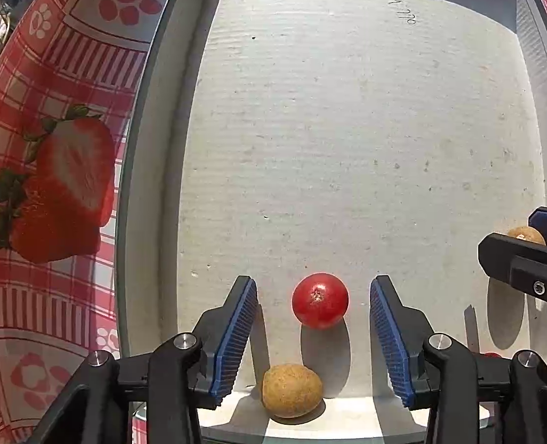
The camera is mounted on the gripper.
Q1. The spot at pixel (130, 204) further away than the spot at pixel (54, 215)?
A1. No

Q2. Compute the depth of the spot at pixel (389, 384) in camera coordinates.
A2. 12.3 centimeters

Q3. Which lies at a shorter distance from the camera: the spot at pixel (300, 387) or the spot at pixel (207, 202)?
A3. The spot at pixel (300, 387)

